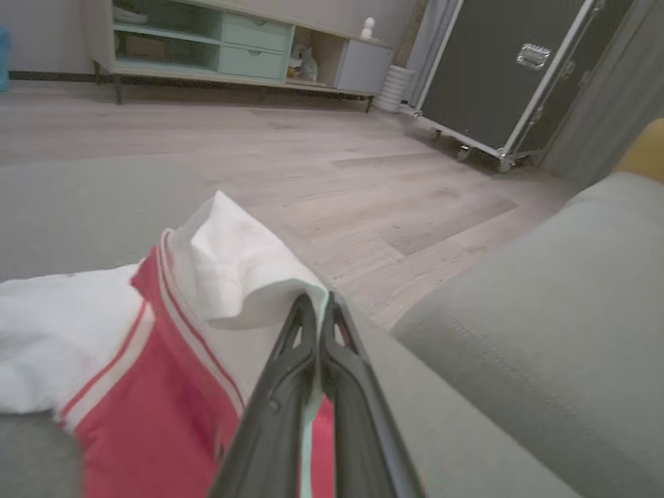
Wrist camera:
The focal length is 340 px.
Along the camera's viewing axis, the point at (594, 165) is 2.83m out.
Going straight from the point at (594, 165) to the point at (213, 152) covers 2.95m.
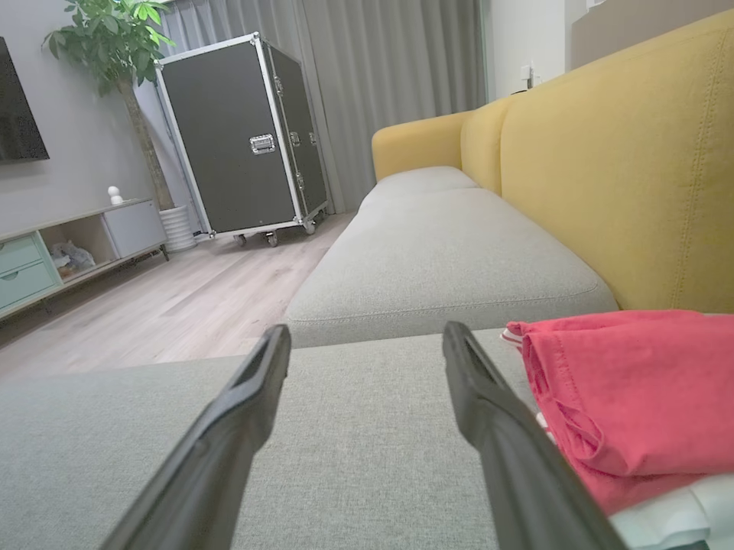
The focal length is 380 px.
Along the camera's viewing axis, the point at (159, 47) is 3.06m out.
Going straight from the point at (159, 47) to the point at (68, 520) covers 3.74m.
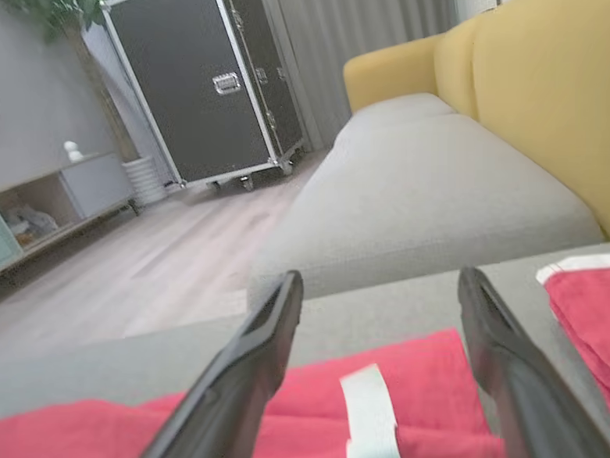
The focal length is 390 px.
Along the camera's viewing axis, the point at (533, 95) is 0.75m out.
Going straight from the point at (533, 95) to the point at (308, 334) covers 0.73m.
